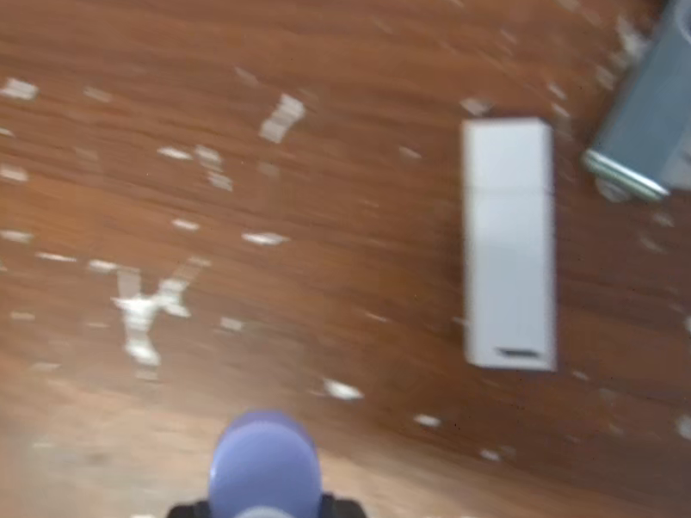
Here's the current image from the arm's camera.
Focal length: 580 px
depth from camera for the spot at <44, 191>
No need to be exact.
Roughly 162 millimetres
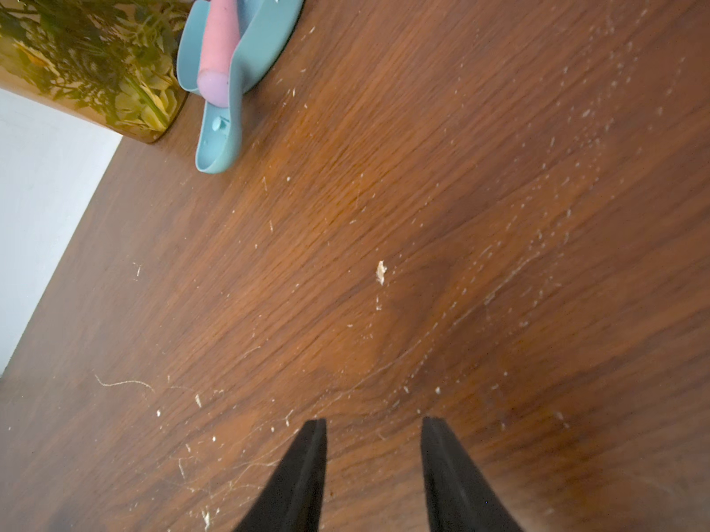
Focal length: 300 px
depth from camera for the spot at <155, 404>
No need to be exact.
Roughly 256 millimetres
